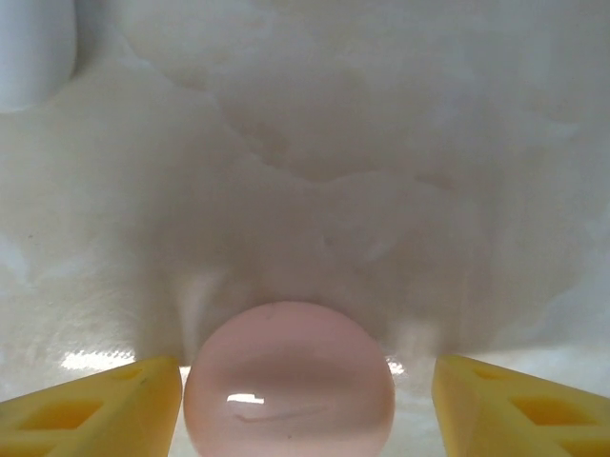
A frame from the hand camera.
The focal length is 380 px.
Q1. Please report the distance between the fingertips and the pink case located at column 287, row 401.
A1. The separation between the fingertips and the pink case located at column 287, row 401 measures 1.5 centimeters.

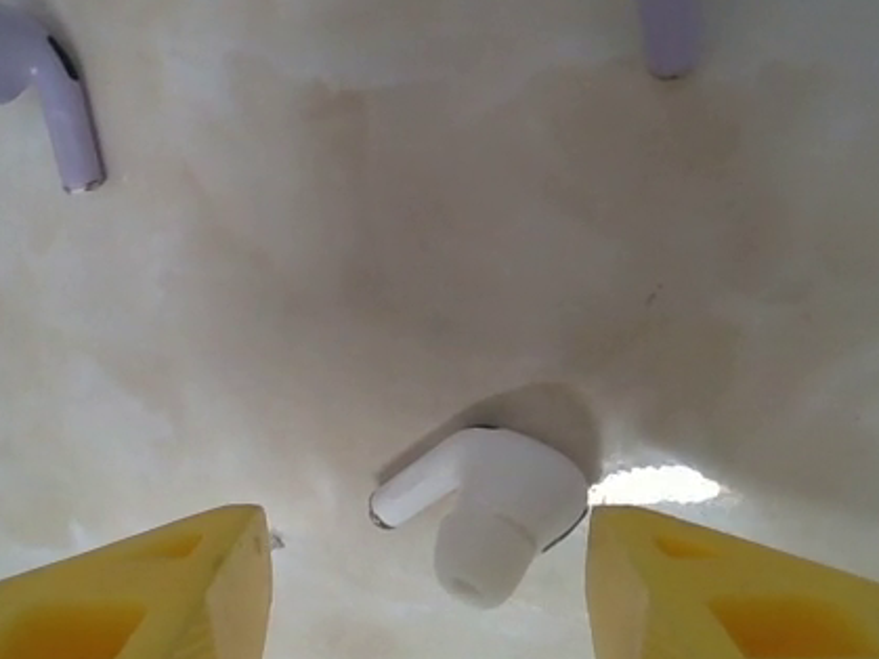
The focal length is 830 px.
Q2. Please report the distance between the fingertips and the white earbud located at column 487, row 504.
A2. The separation between the fingertips and the white earbud located at column 487, row 504 measures 1.7 centimeters.

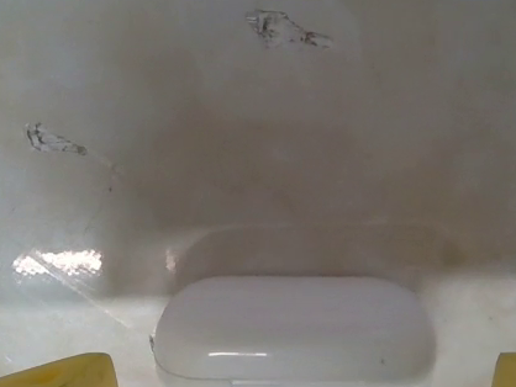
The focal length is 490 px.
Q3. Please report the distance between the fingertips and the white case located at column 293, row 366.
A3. The separation between the fingertips and the white case located at column 293, row 366 measures 0.4 centimeters.

